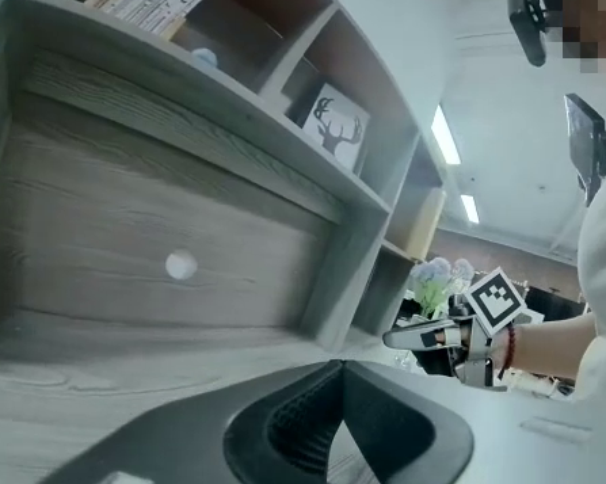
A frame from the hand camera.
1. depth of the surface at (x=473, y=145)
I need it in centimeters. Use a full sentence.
Looking through the camera, the surface at (x=473, y=145) is about 197.4 centimeters away.
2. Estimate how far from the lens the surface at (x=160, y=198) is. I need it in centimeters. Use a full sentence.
The distance from the camera to the surface at (x=160, y=198) is 28.2 centimeters.
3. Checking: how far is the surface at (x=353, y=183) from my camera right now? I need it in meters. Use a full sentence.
Measured from the camera, the surface at (x=353, y=183) is 0.322 meters away.
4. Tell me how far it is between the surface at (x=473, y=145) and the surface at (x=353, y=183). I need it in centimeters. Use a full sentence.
The straight-line distance between the surface at (x=473, y=145) and the surface at (x=353, y=183) is 288.9 centimeters.
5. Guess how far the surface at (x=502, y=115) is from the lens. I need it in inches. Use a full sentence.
The estimated depth of the surface at (x=502, y=115) from the camera is 52.8 inches.
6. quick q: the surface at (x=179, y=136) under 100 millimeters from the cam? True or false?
False.
